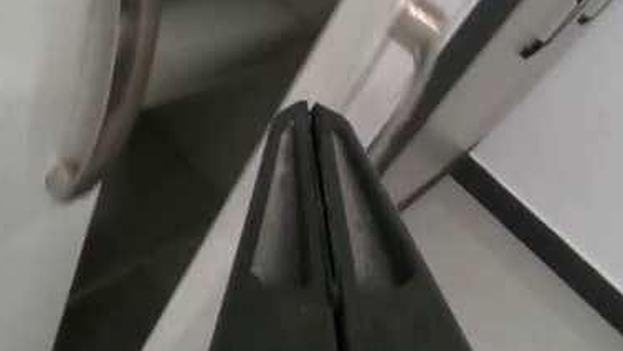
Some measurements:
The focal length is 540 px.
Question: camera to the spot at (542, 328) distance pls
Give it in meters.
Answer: about 1.092 m

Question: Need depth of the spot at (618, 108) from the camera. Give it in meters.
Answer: about 0.989 m

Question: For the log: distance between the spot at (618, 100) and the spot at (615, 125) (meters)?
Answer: about 0.047 m

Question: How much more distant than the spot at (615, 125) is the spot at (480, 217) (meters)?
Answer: about 0.196 m

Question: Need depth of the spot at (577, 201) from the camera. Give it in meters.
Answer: about 1.099 m

